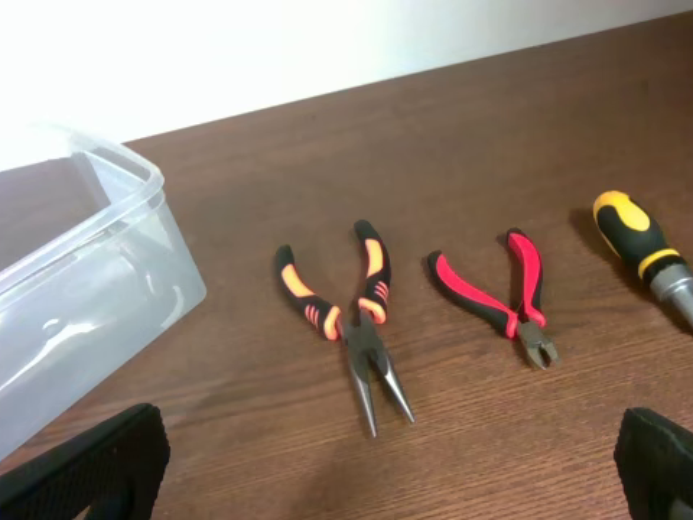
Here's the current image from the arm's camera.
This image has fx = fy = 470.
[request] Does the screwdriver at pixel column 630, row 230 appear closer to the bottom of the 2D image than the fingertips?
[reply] No.
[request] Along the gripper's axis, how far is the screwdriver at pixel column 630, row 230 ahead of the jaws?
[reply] In the pointing direction, the distance still to close between the jaws and the screwdriver at pixel column 630, row 230 is 196 mm.
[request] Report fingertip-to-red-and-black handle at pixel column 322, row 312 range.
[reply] The distance separating the red-and-black handle at pixel column 322, row 312 from the fingertips is 194 mm.
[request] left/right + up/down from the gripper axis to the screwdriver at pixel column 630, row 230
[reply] Aligning the claw with the screwdriver at pixel column 630, row 230 in the end effector's frame takes 146 mm right and 31 mm down.
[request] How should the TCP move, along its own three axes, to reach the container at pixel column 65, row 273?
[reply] The fingertips will meet the container at pixel column 65, row 273 after a gripper-frame move of 167 mm left, 34 mm down and 140 mm forward.
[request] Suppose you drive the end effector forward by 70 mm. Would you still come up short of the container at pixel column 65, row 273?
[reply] yes
